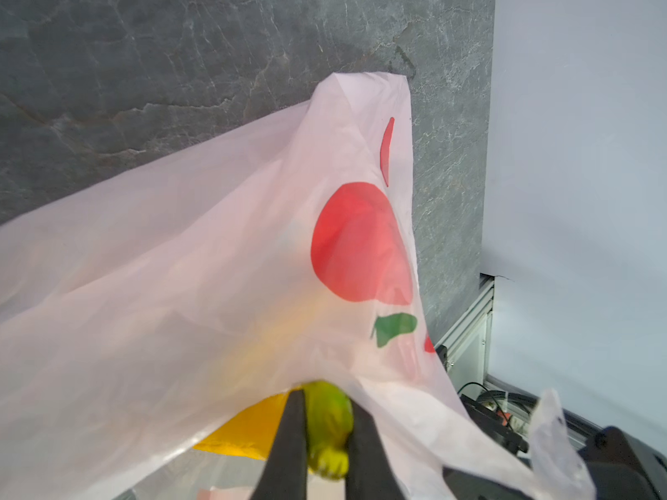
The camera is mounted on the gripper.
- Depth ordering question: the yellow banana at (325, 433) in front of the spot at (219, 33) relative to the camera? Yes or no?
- Yes
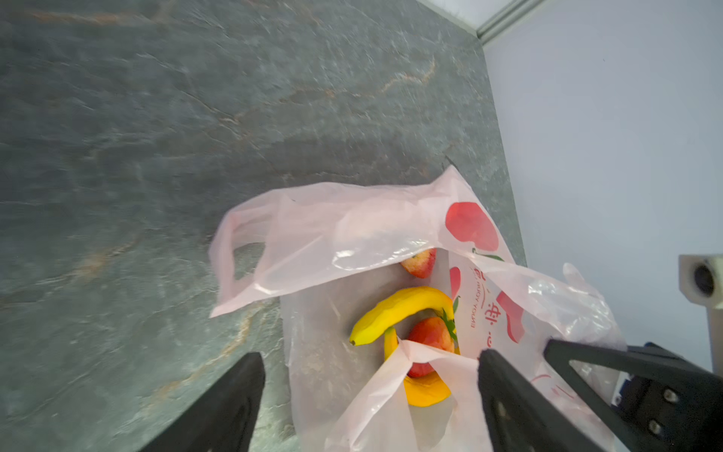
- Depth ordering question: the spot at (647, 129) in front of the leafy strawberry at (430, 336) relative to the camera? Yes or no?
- No
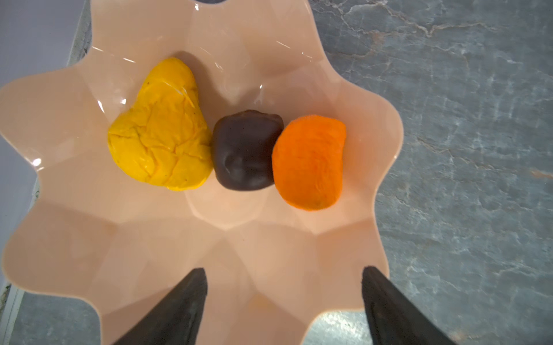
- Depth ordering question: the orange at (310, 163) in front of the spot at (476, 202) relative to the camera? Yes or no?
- Yes
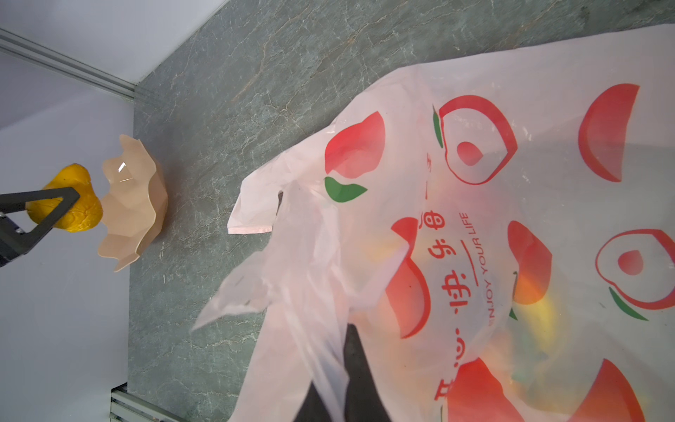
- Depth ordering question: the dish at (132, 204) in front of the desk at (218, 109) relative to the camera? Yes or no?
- No
